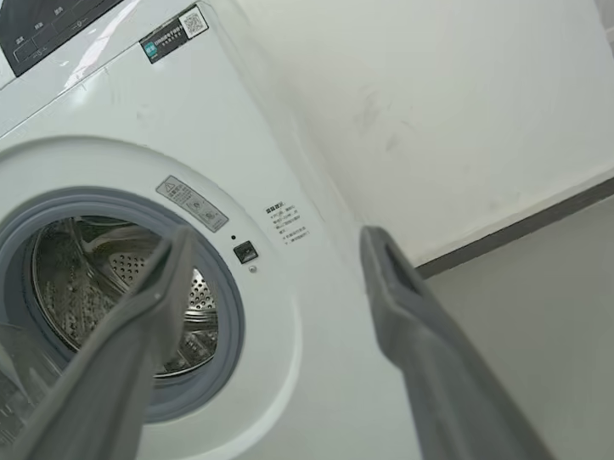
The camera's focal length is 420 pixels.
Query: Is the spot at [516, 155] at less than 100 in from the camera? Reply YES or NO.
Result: YES.
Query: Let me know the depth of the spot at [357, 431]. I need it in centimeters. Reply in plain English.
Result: From the lens, the spot at [357, 431] is about 56.9 cm away.
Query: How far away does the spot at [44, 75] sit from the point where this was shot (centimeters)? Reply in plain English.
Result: The camera is separated from the spot at [44, 75] by 40.5 cm.
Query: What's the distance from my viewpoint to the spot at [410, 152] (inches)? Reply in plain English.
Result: The spot at [410, 152] appears at a camera distance of 40.7 in.
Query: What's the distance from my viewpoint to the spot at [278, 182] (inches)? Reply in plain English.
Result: Along the camera's viewing axis, the spot at [278, 182] is 17.3 in out.
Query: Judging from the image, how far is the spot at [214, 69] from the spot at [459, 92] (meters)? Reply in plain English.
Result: The real-world distance between the spot at [214, 69] and the spot at [459, 92] is approximately 0.751 m.
